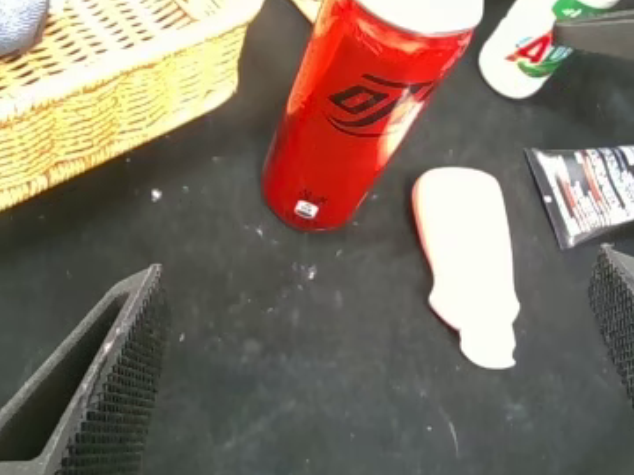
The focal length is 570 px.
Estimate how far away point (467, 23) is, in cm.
19.8
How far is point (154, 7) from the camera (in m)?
0.321
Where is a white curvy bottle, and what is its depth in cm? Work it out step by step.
Position in the image: (457, 194)
Opposite edges: (452, 168), (488, 369)
Size in pixels = sqrt((488 - 452)^2 + (369 - 168)^2) = 204 px
Physical size: about 11.7 cm
Distance from the camera = focal length * physical size / size in pixels = 570 * 11.7 / 204 = 32.7 cm
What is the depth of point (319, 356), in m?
0.286
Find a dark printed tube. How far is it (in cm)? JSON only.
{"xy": [604, 185], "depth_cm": 37.9}
